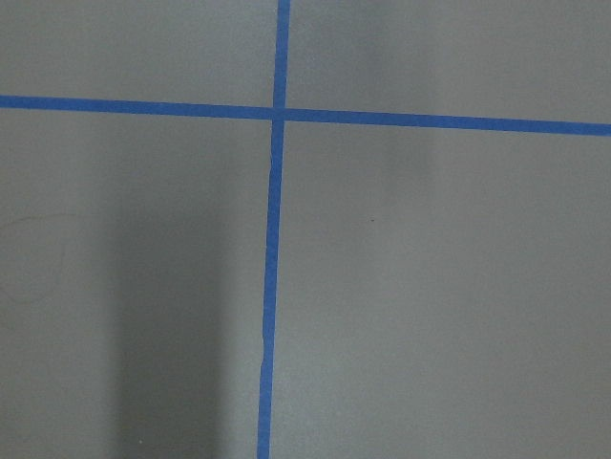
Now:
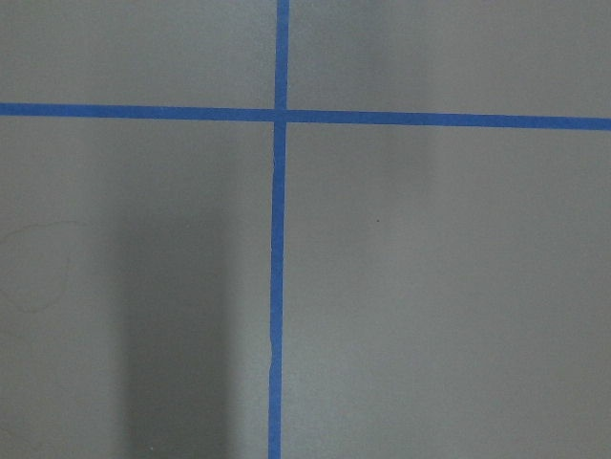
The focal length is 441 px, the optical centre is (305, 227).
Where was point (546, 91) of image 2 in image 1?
[543, 96]
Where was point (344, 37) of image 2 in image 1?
[343, 38]
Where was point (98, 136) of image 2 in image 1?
[97, 130]
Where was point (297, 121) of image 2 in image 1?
[295, 120]
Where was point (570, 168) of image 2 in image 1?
[565, 174]
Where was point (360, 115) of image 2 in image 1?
[358, 115]
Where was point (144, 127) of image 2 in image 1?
[143, 122]
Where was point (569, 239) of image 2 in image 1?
[563, 244]
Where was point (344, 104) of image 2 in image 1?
[342, 104]
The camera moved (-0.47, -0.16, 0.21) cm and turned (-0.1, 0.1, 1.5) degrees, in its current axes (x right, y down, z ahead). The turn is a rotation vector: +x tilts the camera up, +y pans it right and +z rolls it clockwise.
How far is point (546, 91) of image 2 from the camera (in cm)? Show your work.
In image 1: (543, 96)
Lens distortion: small
With the camera's turn undone = (543, 96) rotated by (0.1, -0.1, -1.5) degrees = (539, 89)
Disparity in x = 539 - 546 = -7 px, too small to triangulate
Depth ≈ 35.8 cm
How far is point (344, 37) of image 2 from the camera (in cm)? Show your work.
In image 1: (343, 38)
Lens distortion: small
With the camera's turn undone = (343, 38) rotated by (0.1, -0.1, -1.5) degrees = (337, 36)
Disparity in x = 337 - 344 = -7 px, too small to triangulate
Depth ≈ 35.5 cm
